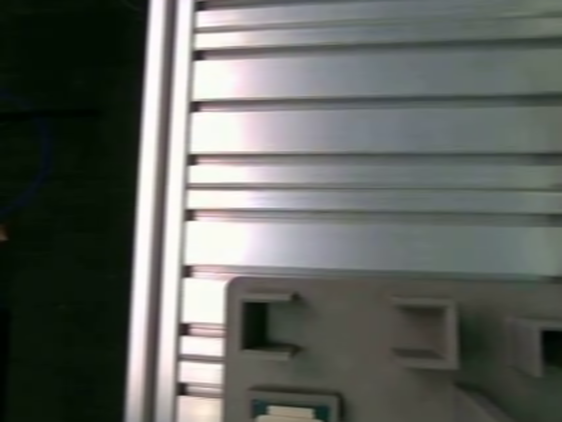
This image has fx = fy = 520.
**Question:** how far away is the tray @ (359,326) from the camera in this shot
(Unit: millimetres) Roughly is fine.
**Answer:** 342

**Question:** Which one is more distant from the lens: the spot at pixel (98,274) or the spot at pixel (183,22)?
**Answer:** spot at pixel (98,274)

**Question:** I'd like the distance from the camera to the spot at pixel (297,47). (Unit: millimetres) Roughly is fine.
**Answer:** 357

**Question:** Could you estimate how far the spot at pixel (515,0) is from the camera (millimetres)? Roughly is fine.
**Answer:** 355

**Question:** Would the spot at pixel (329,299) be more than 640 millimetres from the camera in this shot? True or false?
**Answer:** false

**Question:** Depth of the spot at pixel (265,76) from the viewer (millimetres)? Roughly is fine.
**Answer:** 357

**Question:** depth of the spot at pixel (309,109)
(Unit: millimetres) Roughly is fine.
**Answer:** 355

